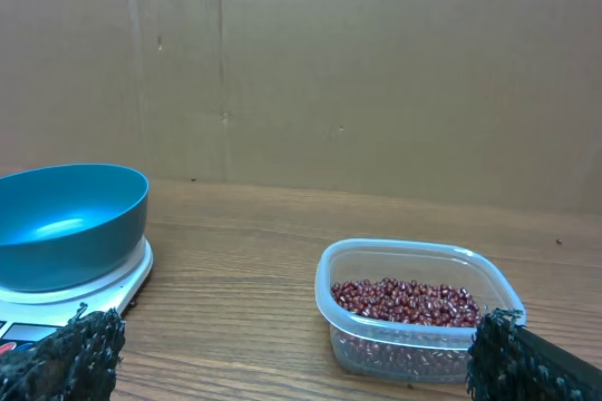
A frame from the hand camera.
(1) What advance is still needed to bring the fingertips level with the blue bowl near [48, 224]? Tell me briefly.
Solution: Approx. 27.1cm.
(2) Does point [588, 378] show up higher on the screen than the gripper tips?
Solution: No.
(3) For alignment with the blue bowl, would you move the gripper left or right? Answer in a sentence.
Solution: I'd say left.
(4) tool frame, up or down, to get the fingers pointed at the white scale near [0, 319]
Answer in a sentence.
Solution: Move the gripper down.
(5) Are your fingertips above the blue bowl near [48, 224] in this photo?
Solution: No.
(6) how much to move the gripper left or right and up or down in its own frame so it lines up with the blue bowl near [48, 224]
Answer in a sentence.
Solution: Move 27.8cm left and 11.7cm down.
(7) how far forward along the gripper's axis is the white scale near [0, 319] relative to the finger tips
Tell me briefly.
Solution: Around 16.0cm to go.
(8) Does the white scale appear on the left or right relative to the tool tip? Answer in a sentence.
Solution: For the white scale, it's left.
